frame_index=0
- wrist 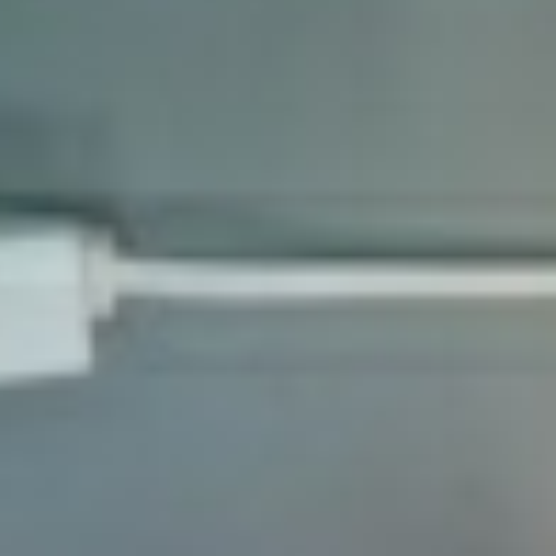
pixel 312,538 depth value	374 mm.
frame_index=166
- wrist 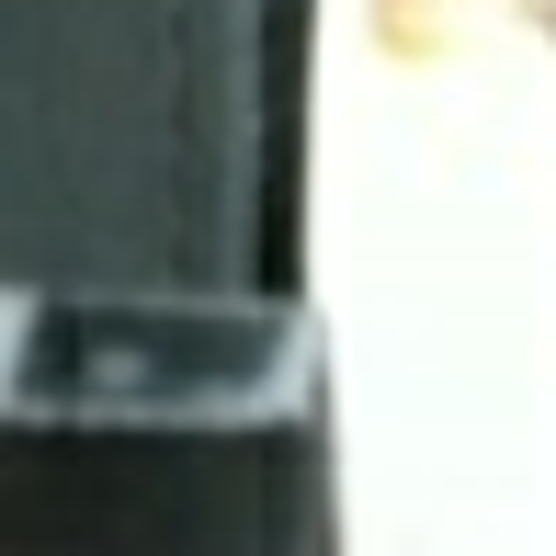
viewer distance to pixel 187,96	74 mm.
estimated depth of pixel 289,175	70 mm.
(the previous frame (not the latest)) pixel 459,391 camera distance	358 mm.
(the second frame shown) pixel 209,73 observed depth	71 mm.
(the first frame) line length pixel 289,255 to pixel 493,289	42 mm.
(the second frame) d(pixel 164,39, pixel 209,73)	4 mm.
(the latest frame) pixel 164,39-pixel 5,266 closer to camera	Pixel 164,39.
